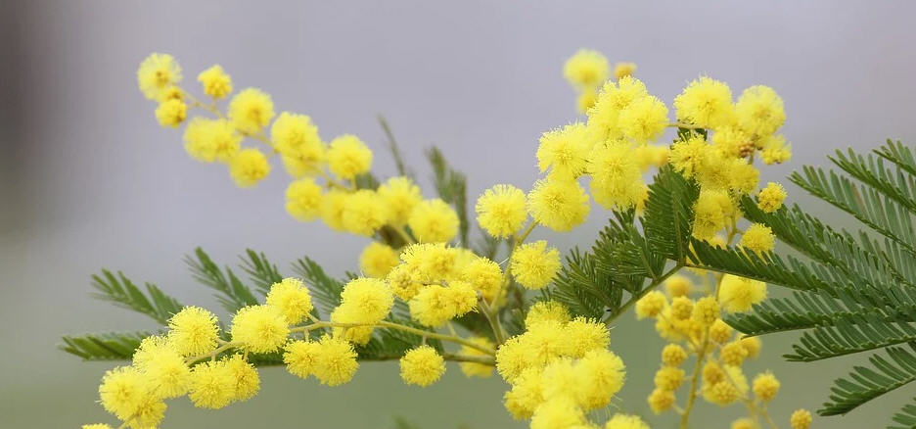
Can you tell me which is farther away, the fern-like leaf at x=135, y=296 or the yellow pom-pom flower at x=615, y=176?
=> the fern-like leaf
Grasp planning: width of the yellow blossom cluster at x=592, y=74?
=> 1.4 cm
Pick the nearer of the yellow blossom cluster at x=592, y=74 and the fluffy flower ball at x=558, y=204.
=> the fluffy flower ball
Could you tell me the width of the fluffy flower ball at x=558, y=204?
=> 1.1 cm
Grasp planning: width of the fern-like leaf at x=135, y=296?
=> 0.7 cm
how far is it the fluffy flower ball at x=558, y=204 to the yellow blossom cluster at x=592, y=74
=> 5.5 cm
